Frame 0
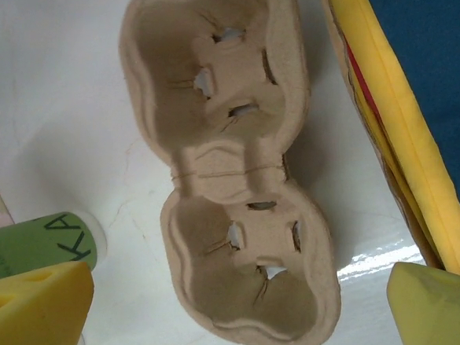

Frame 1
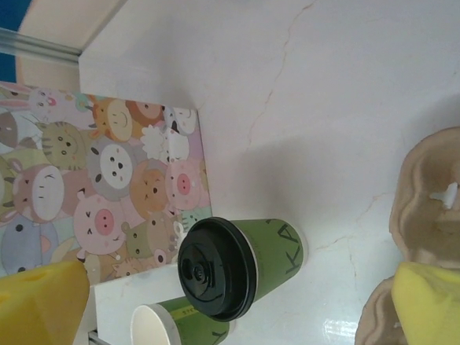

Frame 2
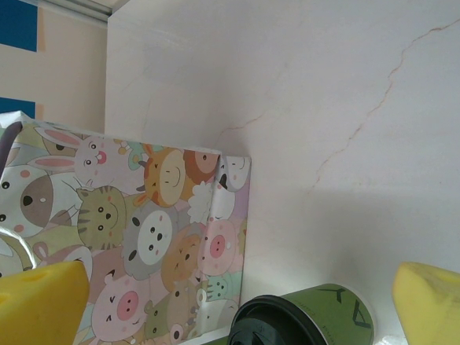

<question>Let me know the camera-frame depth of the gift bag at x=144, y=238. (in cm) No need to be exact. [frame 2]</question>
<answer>27cm</answer>
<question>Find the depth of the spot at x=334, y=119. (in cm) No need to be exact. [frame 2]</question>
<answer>30cm</answer>
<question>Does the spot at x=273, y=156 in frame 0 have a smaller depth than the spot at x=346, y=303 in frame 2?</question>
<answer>yes</answer>
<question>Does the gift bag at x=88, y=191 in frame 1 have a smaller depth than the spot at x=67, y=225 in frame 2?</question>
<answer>no</answer>
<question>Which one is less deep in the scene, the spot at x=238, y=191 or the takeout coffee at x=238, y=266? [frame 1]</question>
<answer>the takeout coffee at x=238, y=266</answer>
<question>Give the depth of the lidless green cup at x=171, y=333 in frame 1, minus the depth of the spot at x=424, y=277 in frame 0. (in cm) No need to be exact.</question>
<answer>26cm</answer>
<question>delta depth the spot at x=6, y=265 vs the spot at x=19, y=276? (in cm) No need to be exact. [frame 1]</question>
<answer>17cm</answer>
